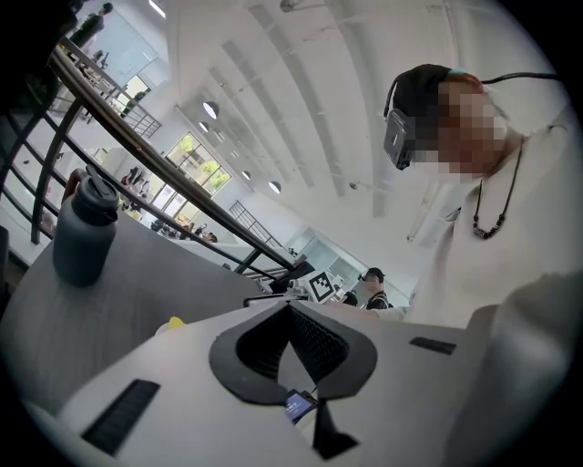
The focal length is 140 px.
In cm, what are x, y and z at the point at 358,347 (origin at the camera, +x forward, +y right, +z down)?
(4.9, 3.1, 5.2)

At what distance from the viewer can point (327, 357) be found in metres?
0.062

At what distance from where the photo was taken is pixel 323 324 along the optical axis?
71 mm

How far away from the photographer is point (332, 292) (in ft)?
0.949

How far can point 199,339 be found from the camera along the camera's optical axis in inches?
2.03

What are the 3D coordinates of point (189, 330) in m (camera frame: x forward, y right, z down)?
(0.056, -0.056, 0.053)

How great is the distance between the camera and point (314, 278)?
285 millimetres

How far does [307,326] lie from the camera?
8.0 cm

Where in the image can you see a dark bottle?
[82, 228]

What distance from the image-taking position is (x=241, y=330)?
0.211 ft

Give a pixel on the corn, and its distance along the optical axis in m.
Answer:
[173,322], 0.262 m

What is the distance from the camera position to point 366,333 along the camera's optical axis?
57 mm
